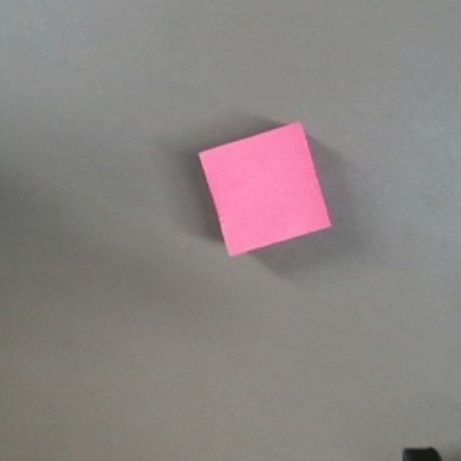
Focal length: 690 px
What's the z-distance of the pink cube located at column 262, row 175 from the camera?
0.374 meters

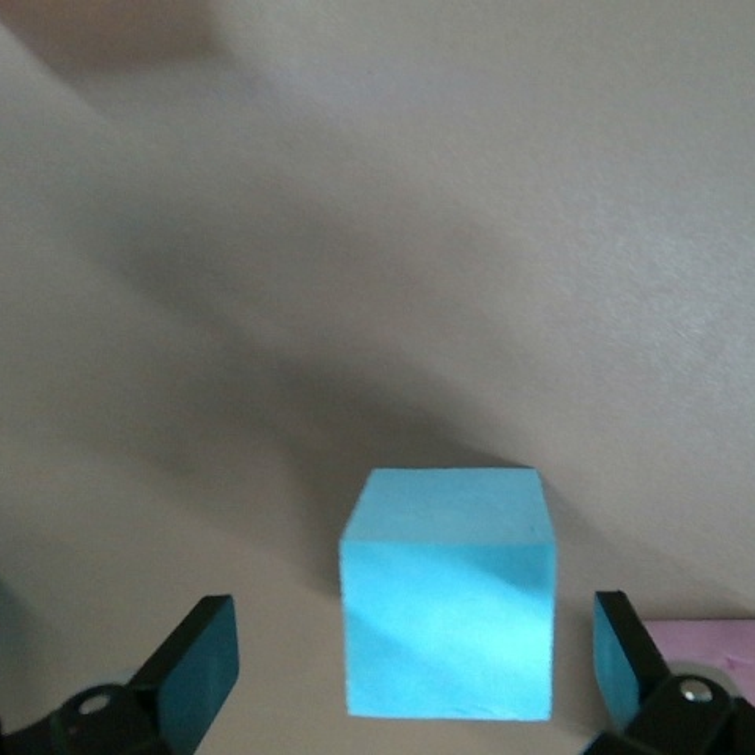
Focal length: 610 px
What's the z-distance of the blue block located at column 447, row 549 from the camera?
0.169 meters

